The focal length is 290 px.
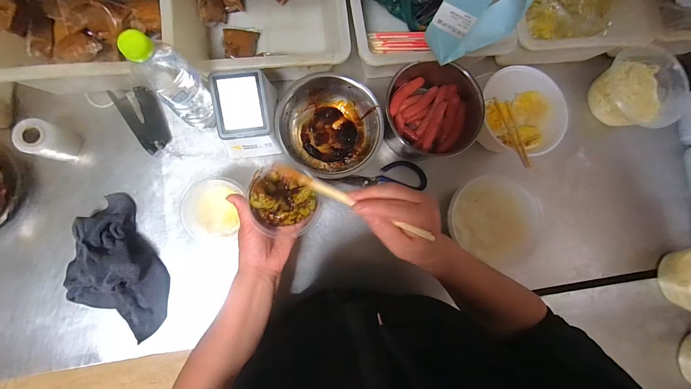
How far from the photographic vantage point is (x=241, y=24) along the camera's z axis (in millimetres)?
568

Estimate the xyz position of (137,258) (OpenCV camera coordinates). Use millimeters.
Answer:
(-350, 107, 496)

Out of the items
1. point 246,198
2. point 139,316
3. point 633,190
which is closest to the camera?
point 246,198

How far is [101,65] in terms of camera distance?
1.431 ft

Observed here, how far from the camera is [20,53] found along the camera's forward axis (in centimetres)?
46.4

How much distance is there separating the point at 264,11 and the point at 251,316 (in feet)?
1.84

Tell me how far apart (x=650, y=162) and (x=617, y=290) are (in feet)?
1.01

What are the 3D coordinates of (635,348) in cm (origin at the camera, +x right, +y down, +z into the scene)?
(63.9, 34.0, 65.1)

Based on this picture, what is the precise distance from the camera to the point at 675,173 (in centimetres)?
65.4

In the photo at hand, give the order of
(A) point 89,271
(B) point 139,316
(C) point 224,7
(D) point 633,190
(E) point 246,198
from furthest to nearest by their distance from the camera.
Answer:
(D) point 633,190 > (C) point 224,7 > (B) point 139,316 > (A) point 89,271 > (E) point 246,198

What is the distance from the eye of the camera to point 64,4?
0.46m

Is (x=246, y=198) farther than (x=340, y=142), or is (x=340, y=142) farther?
(x=340, y=142)

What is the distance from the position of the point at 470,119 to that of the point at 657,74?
425 millimetres

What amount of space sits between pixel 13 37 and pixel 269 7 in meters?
0.41

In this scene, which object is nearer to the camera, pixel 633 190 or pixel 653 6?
pixel 653 6

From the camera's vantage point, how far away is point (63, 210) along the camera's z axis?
0.51m

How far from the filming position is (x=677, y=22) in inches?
22.48

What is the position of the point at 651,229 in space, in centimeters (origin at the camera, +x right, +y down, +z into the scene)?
(73.9, 8.5, 71.2)

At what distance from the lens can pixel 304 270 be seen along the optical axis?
54.5cm

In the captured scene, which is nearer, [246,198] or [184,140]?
[246,198]

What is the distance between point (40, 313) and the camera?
489mm

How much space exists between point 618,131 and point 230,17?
0.91 metres

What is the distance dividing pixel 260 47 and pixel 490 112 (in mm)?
479
